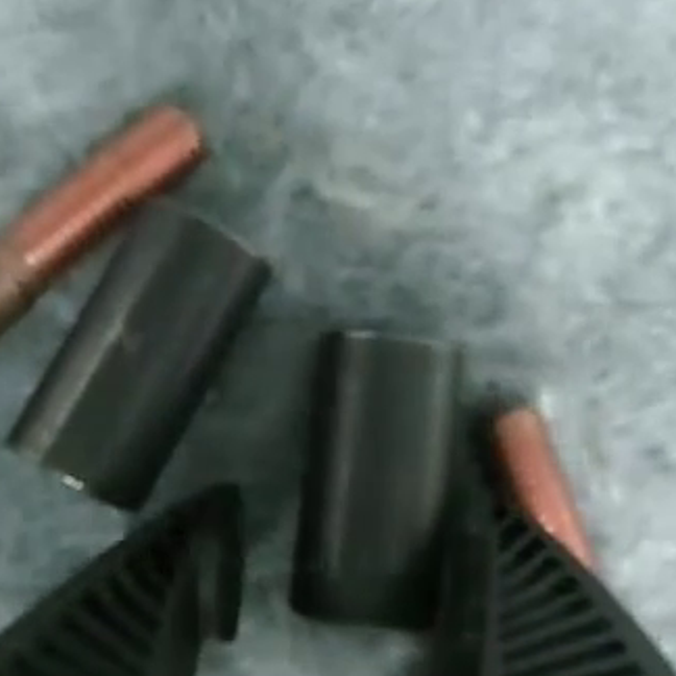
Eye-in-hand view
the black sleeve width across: 1.7 cm.
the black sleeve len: 3.3 cm.
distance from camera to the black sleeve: 11.0 cm.
